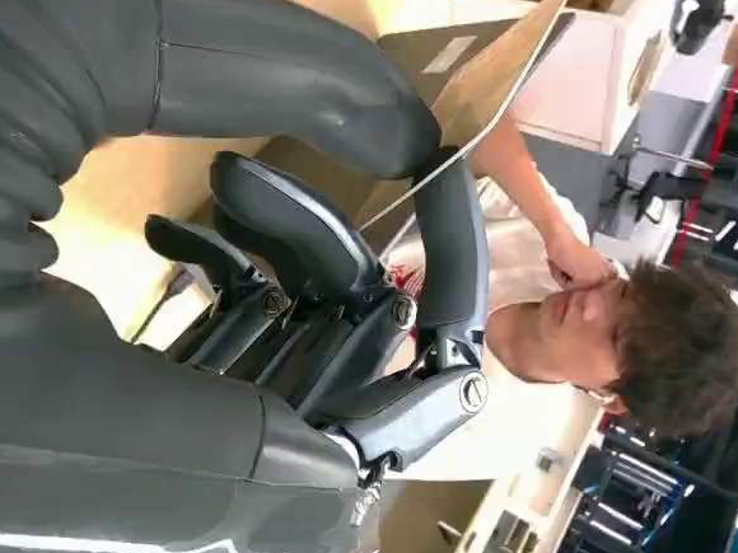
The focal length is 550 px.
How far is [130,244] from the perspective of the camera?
508 mm

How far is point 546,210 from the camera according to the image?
30.01 inches

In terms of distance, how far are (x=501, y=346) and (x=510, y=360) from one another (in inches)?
1.04

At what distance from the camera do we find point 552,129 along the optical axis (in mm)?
866

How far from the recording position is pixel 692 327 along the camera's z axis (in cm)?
62.3

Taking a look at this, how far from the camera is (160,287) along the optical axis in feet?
1.819

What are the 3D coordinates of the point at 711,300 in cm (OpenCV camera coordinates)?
(41.6, 2.9, 62.0)

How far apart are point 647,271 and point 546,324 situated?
0.537 ft

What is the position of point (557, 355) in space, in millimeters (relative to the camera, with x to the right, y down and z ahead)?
(274, 114, 768)

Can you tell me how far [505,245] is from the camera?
0.921m

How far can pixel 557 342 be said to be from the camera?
76.1 cm

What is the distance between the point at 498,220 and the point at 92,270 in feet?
2.087

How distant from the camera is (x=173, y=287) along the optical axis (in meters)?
0.565

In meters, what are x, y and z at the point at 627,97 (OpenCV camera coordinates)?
(0.393, -0.273, 0.792)

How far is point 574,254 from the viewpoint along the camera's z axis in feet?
2.432
